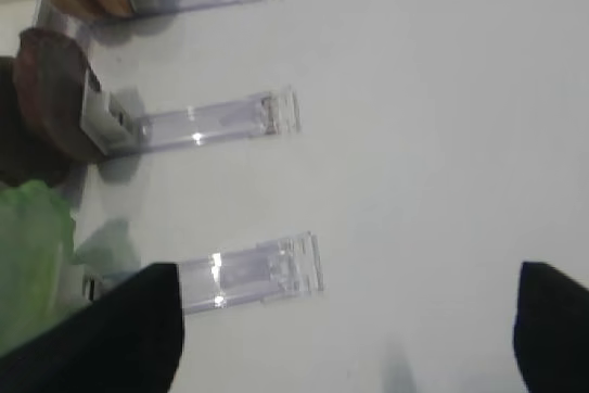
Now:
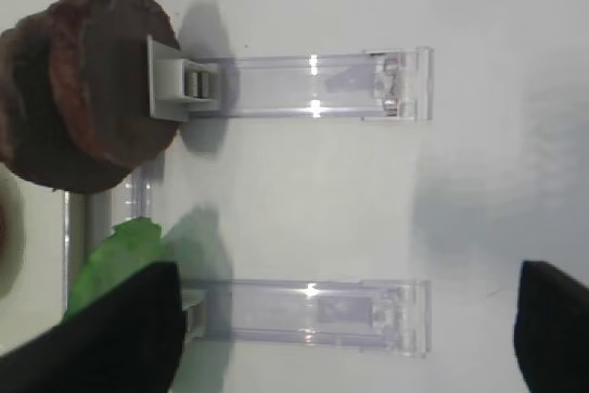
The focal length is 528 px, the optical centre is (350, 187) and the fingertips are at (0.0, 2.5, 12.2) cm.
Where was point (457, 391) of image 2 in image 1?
[352, 317]
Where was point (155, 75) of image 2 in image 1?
[88, 101]
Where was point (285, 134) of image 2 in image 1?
[189, 156]
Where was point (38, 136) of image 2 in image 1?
out of view
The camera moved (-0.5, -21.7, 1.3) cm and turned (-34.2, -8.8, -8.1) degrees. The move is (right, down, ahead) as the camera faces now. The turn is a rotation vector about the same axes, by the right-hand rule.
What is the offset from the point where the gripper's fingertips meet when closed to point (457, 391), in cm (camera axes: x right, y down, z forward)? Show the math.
Same point in image 1: (352, 317)
Lens distortion: small
Without the rotation = (352, 317) rotated by (34.2, 8.8, 8.1) degrees = (442, -4)
Disparity in y = -4 - 391 = -395 px
Pixels from centre = -4 - 187 = -191 px
Depth = (focal length * move down - pixels from centre * move ahead) / disparity = (528 * (-21.7) - (-191) * 1.3) / (-395) = (-11457.6 - (-248.3)) / (-395) = -11209.3 / (-395) = 28.4 cm
Right of the camera ~ 5.7 cm
Down from the camera ~ 10.8 cm
From the fingertips = (right, down, depth) - fingertips = (5.7, 10.8, 28.4) - (0.0, 2.5, 12.2) = (5.7, 8.3, 16.2) cm
Is that point where the fingertips would close? no
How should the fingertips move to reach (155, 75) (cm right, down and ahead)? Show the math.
Same point in image 1: (88, 101)
Lens distortion: small
Without the rotation = (88, 101) rotated by (34.2, 8.8, 8.1) degrees = (154, -337)
Disparity in y = -337 - 75 = -412 px
Pixels from centre = -337 - 187 = -524 px
Depth = (focal length * move down - pixels from centre * move ahead) / disparity = (528 * (-21.7) - (-524) * 1.3) / (-412) = (-11457.6 - (-681.2)) / (-412) = -10776.4 / (-412) = 26.2 cm
Right of the camera = (x - centre x) * depth / focal length = (155 - 350) * 26.2 / 528 = -9.7 cm
Down from the camera = (y - centre y) * depth / focal length = (75 - 187) * 26.2 / 528 = -5.6 cm
From the fingertips = (right, down, depth) - fingertips = (-9.7, -5.6, 26.2) - (0.0, 2.5, 12.2) = (-9.7, -8.1, 14.0) cm
Is that point where the fingertips would close? no
